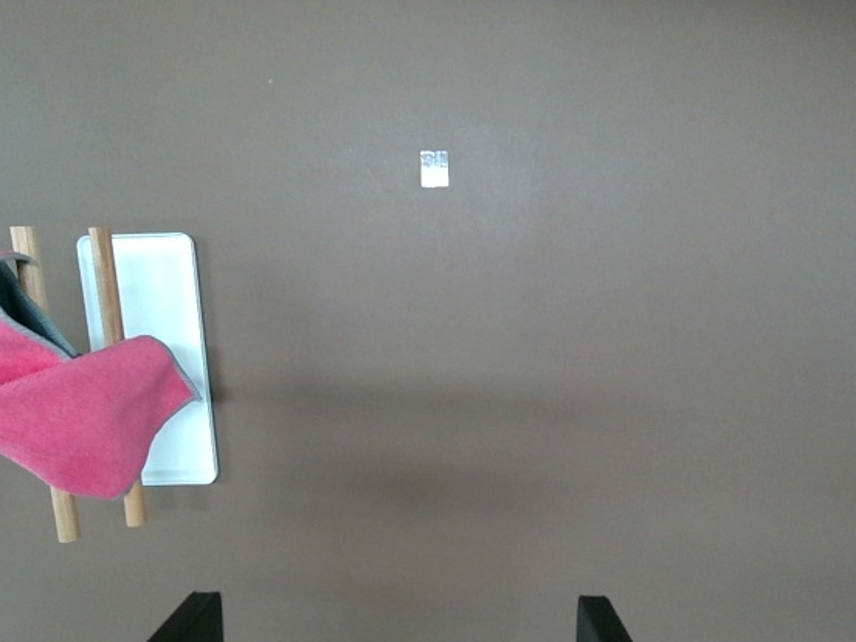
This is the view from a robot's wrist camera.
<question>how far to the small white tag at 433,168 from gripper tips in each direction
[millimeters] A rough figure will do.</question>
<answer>right: 3 millimetres, up: 216 millimetres, forward: 389 millimetres</answer>
